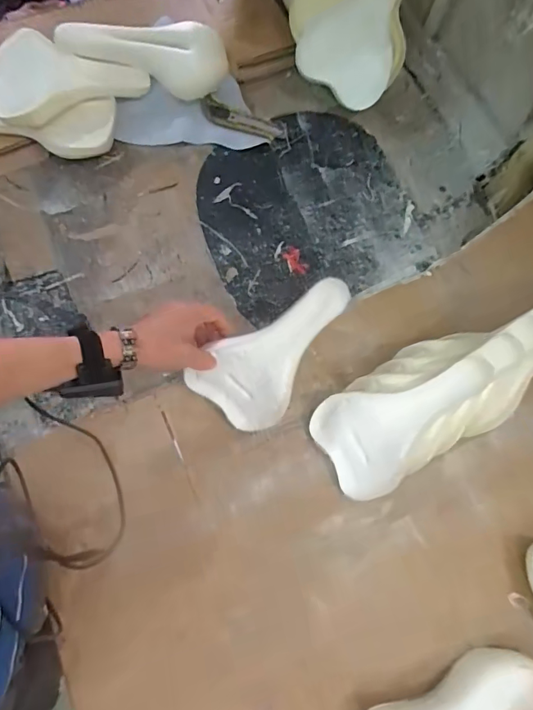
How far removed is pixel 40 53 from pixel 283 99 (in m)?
0.416

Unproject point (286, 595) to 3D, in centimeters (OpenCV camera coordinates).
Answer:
(2.6, 31.8, 58.7)

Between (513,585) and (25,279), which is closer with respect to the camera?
(513,585)

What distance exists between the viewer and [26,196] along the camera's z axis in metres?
0.746

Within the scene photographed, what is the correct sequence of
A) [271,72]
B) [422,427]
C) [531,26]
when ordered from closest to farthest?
1. [422,427]
2. [531,26]
3. [271,72]

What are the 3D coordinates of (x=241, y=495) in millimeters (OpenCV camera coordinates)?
(-35, 197, 624)

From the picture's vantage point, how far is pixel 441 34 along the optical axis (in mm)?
791

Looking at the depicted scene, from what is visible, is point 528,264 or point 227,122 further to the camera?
point 227,122

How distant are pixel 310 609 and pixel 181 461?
10.31 inches

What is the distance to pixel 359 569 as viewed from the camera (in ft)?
1.967

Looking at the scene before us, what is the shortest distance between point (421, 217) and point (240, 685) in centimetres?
73.9

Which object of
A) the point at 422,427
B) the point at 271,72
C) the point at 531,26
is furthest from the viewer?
the point at 271,72

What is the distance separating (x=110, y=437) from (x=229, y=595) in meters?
0.269

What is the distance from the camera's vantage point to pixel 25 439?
63.1cm

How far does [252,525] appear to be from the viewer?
2.014ft

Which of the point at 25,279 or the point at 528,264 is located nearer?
the point at 528,264

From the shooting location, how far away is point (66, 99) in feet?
2.293

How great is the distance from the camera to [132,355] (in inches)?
19.02

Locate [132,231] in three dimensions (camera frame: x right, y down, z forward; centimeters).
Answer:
(-21.6, -20.0, 71.7)

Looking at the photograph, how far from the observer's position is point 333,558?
1.982 feet

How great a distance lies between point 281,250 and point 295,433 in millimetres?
295

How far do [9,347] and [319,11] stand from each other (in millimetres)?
723

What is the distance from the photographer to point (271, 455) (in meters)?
0.635
